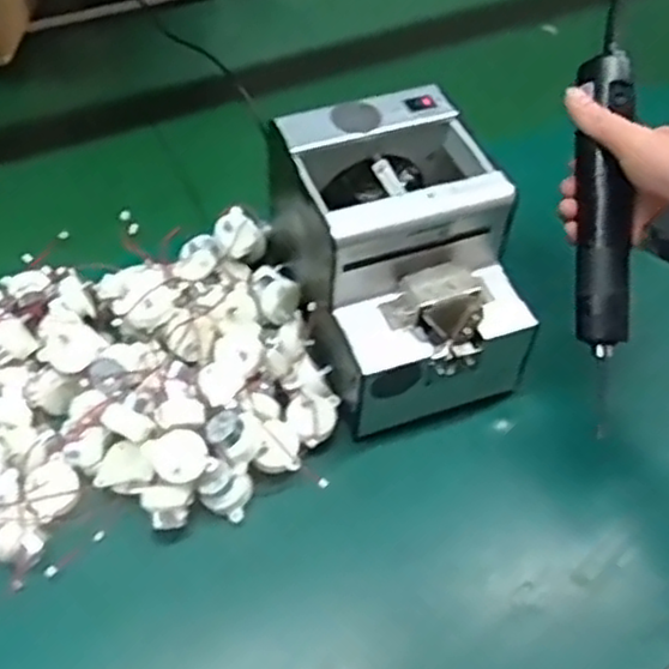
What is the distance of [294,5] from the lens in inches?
41.15

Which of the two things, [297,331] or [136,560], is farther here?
[297,331]

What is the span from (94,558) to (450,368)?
0.834ft

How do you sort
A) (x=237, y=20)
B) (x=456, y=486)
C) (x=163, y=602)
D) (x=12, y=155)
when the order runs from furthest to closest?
(x=237, y=20)
(x=12, y=155)
(x=456, y=486)
(x=163, y=602)

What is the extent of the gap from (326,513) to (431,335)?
0.439 feet

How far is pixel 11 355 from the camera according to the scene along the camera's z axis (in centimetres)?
56.6

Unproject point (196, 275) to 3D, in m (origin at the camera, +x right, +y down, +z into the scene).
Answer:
(-0.098, -0.042, 0.589)

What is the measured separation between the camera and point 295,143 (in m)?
0.544

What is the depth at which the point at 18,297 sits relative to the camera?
1.993 ft

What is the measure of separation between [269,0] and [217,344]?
623mm

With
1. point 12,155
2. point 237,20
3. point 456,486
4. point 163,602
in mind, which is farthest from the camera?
point 237,20

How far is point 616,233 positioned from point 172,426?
0.318 meters

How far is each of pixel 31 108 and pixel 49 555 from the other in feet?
1.597

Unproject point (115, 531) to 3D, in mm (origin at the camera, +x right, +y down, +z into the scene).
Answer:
(-137, 123, 526)

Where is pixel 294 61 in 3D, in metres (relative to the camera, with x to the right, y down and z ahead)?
(-0.040, -0.274, 0.828)

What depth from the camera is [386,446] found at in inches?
22.74

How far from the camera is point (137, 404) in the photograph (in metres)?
0.527

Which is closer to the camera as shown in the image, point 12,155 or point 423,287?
point 423,287

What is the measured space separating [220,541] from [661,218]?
1.077 feet

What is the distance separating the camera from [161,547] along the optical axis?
52.6 centimetres

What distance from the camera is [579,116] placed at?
0.558 meters

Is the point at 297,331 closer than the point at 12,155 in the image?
Yes

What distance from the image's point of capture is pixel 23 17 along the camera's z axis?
34.18 inches
